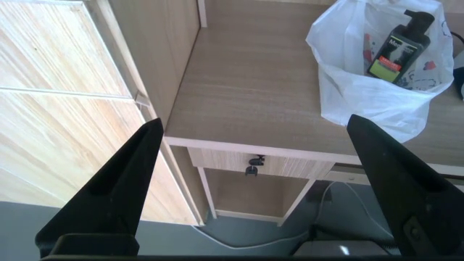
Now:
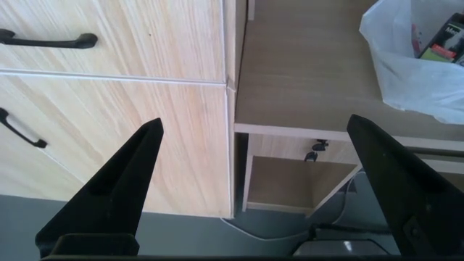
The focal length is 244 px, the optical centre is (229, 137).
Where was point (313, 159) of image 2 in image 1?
[254, 173]
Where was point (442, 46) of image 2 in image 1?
[388, 58]
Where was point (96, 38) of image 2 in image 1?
out of view
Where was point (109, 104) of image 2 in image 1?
[28, 115]
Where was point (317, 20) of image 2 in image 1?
[273, 28]
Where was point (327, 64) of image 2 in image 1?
[273, 74]
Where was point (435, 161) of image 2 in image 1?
hidden
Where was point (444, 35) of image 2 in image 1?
[388, 47]
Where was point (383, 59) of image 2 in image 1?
[324, 71]
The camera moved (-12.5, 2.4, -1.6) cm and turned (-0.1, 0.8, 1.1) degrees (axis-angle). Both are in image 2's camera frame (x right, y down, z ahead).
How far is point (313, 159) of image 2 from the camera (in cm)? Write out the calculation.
Match in image 1: (254, 173)
Lens distortion: small
With the camera's turn undone = (254, 173) rotated by (0.1, -0.8, -1.1) degrees = (251, 172)
Disparity in x = 251 - 313 = -62 px
Pixels from centre = 251 - 229 = 22 px
Depth = (focal length * move right - pixels from centre * move ahead) / disparity = (244 * (-12.5) - 22 * (-1.6)) / (-62) = (-3050 - (-35.2)) / (-62) = -3014.8 / (-62) = 48.6 cm
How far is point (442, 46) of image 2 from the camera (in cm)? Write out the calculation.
Match in image 1: (388, 58)
Lens distortion: small
With the camera's turn undone = (388, 58) rotated by (0.1, -0.8, -1.1) degrees = (382, 55)
Disparity in x = 382 - 442 = -60 px
Pixels from centre = 382 - 229 = 153 px
Depth = (focal length * move right - pixels from centre * move ahead) / disparity = (244 * (-12.5) - 153 * (-1.6)) / (-60) = (-3050 - (-244.8)) / (-60) = -2805.2 / (-60) = 46.8 cm
